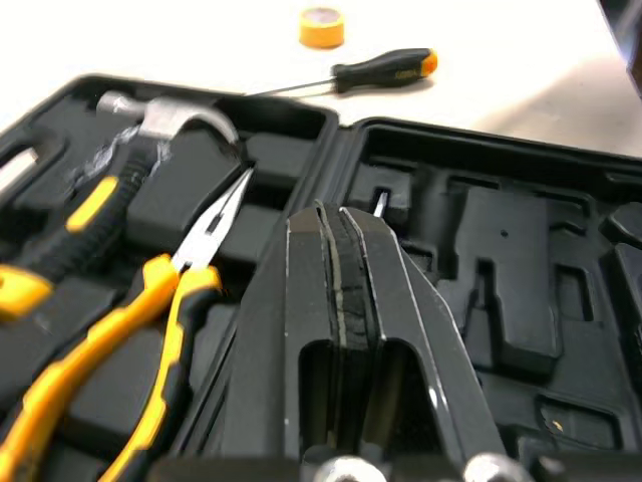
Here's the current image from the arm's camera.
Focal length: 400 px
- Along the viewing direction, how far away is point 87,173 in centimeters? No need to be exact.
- Around 19 cm.
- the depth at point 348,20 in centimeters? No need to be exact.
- Around 37 cm.
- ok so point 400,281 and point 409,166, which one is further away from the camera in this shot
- Point 409,166.
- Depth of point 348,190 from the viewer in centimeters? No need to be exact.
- Around 19 cm.
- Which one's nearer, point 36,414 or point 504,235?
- Point 36,414.
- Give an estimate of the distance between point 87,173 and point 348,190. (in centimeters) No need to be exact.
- Around 13 cm.
